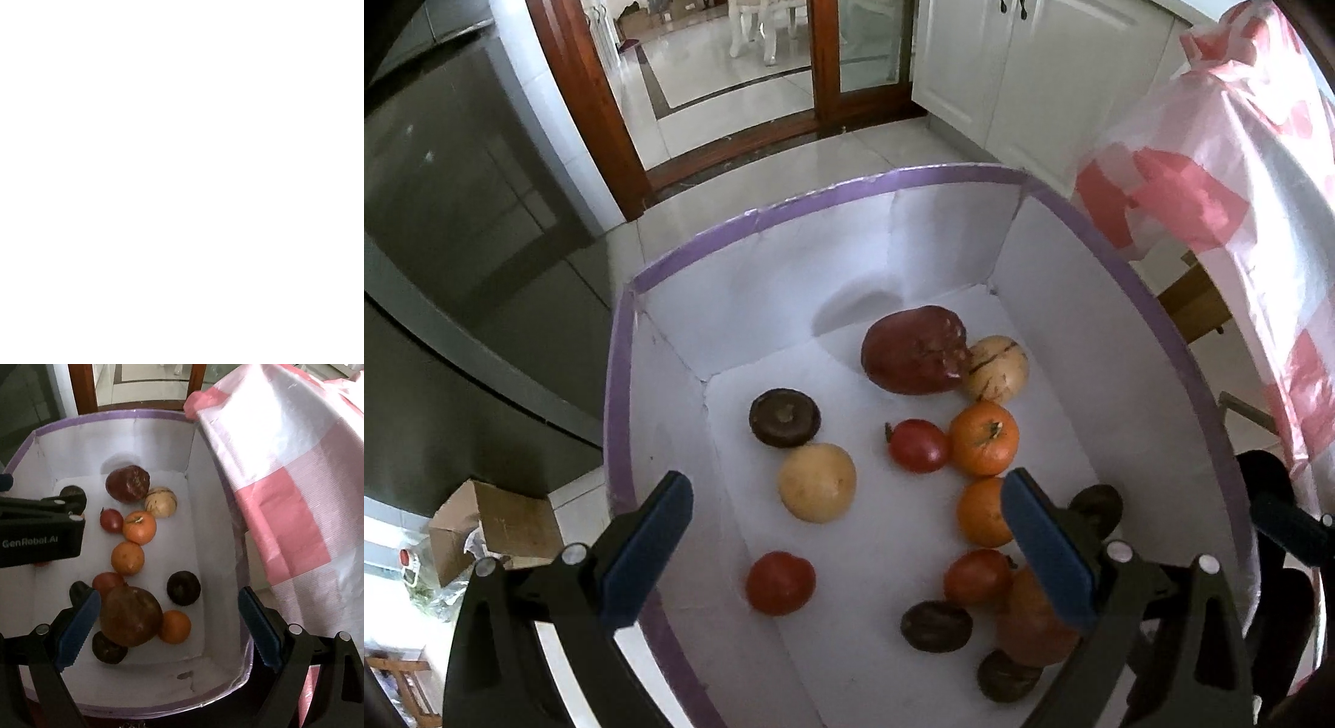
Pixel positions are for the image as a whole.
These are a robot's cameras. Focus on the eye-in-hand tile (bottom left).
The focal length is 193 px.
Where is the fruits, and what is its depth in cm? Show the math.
Pixel: (127, 557)
Endpoints: (119, 574), (135, 543)
Size in the image = sqrt((135 - 119)^2 + (574 - 543)^2) = 35 px
Actual size: about 4.2 cm
Depth = focal length * actual size / size in the image = 193 * 4.2 / 35 = 23.2 cm
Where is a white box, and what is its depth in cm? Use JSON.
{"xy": [209, 506], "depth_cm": 22.2}
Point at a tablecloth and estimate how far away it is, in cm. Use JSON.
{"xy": [309, 494], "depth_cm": 7.8}
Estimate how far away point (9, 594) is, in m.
0.169
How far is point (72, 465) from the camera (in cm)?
27.8
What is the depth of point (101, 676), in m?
0.171
